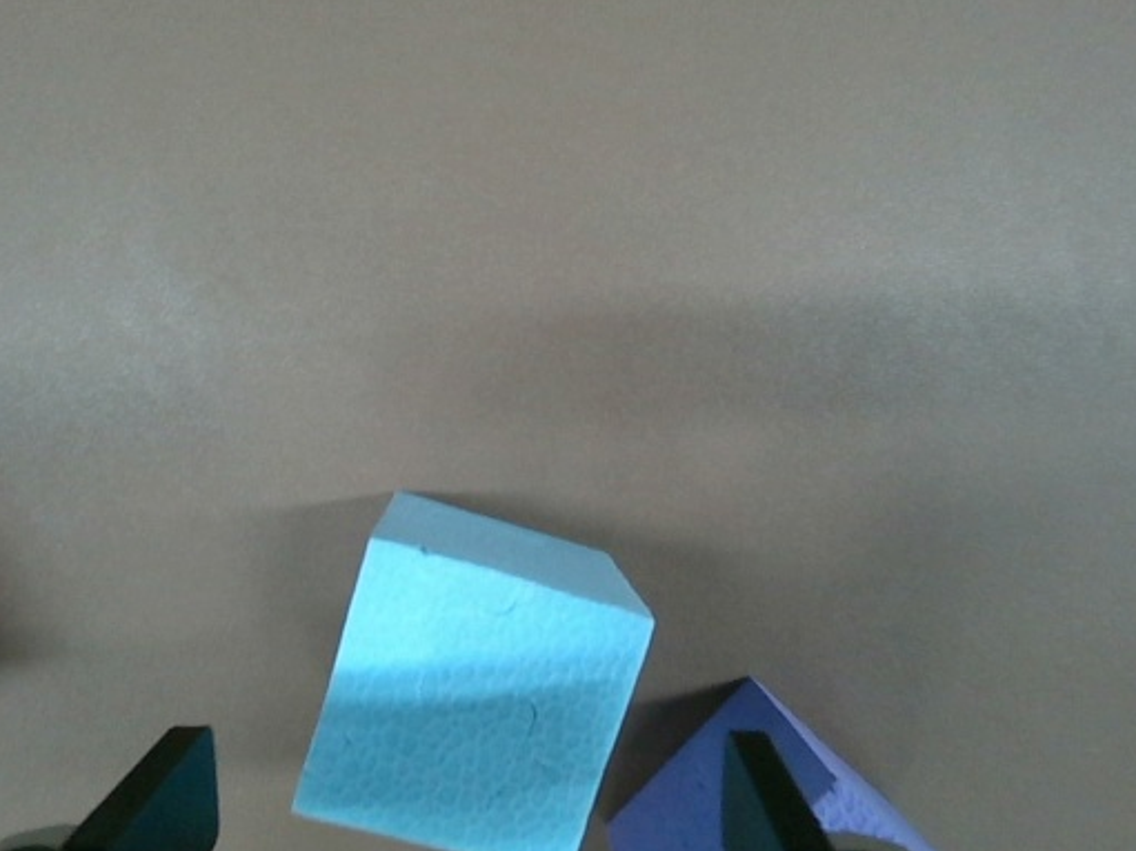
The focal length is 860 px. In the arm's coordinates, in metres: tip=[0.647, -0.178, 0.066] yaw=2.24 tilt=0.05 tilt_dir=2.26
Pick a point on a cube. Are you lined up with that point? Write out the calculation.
Cube: at (474, 689)
Where the gripper would land: (469, 757)
Error right in the picture ≈ 0.001 m
Error up in the picture ≈ 0.014 m
Picture right, in the arm's axes = (cos(yaw), sin(yaw)) = (cos(2.24), sin(2.24)) = (-0.620, 0.784)
Picture up, in the arm's axes = (-sin(yaw), cos(yaw)) = (-0.784, -0.620)
Move = error right × picture right + error up × picture up = 0.001 × (-0.620, 0.784) + 0.014 × (-0.784, -0.620) = (-0.012, -0.008) m
Target = tip + move = (0.647, -0.178) + (-0.012, -0.008) = (0.635, -0.186) m
Length of the move = √((-0.012)² + (-0.008)²) = 0.014 m
Lined up (within 0.02 m)? 0.014 < 0.02, so yes
